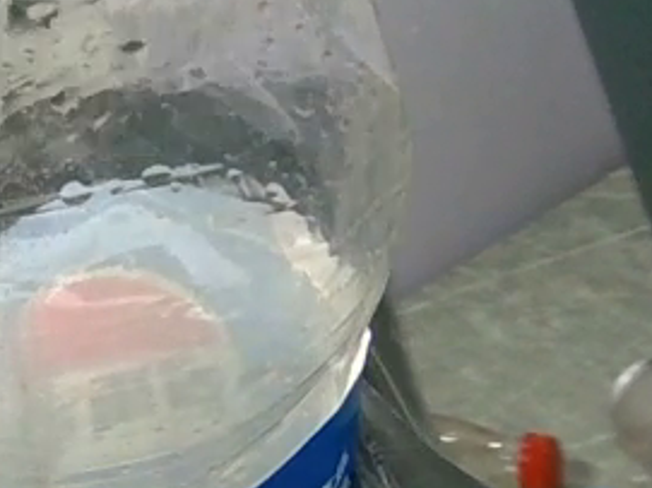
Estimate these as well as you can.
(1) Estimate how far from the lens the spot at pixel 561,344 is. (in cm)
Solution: Maybe 79.7cm.
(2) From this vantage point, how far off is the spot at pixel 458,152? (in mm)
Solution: Approximately 933mm.
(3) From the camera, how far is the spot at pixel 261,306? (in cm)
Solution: 9.2cm.
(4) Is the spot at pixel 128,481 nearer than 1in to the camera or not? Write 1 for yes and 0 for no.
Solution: 0
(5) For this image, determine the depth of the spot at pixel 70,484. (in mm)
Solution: 90mm.
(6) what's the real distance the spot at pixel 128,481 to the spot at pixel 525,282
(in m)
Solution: 0.816m
